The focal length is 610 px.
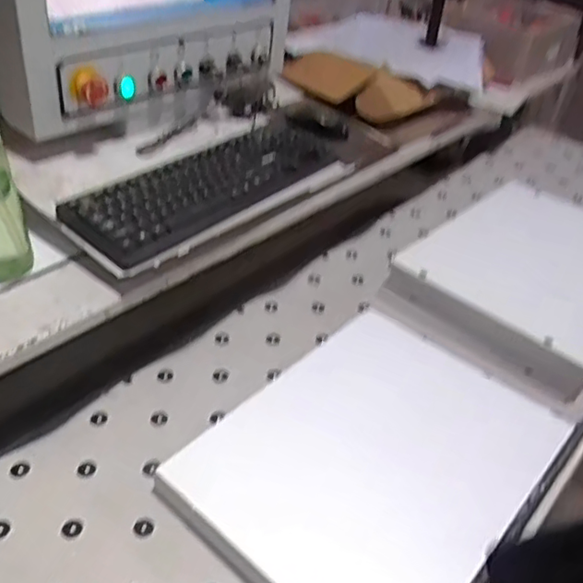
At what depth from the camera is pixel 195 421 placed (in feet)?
2.380

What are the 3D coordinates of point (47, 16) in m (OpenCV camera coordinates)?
(-0.291, -0.328, 0.724)

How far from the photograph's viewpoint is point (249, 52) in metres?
1.003

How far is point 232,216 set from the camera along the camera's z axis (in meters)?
0.824

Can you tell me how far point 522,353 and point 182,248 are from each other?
0.466 meters

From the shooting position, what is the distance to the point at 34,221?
76.7 centimetres

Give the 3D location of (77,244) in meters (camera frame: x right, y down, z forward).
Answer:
(-0.259, -0.056, 0.737)

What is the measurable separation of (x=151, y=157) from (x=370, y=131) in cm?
40.5

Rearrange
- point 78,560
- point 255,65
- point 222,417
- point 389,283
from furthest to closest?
point 255,65 > point 389,283 > point 222,417 > point 78,560

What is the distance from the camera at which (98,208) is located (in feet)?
2.447

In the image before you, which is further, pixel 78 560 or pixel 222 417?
pixel 222 417

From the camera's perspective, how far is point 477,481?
760 millimetres

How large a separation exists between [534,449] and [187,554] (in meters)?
0.427

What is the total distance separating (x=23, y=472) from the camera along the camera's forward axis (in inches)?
25.65

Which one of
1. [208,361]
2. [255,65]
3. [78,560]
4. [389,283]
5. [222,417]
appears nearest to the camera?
[78,560]

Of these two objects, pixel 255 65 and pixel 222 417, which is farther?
pixel 255 65

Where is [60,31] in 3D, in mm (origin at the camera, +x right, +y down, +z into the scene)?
(-282, -316, 741)

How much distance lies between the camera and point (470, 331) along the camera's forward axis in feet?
2.786

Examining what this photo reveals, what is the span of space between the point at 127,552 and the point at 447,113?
37.24 inches

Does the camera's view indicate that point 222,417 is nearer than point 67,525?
No

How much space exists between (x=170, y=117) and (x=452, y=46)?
25.44 inches

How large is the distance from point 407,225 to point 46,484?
0.748 metres

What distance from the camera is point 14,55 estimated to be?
74.3 cm
